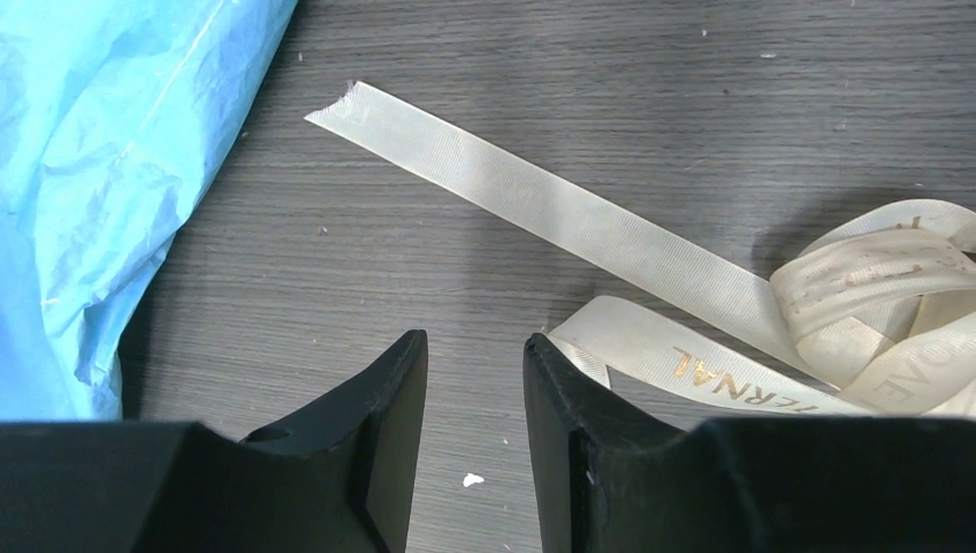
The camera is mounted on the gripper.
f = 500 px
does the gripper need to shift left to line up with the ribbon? no
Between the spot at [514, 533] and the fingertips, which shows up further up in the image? the fingertips
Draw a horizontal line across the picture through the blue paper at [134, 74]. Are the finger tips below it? yes
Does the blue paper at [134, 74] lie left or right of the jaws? left
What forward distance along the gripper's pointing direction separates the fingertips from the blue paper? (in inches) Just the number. 3.3
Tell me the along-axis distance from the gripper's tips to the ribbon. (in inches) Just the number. 0.5
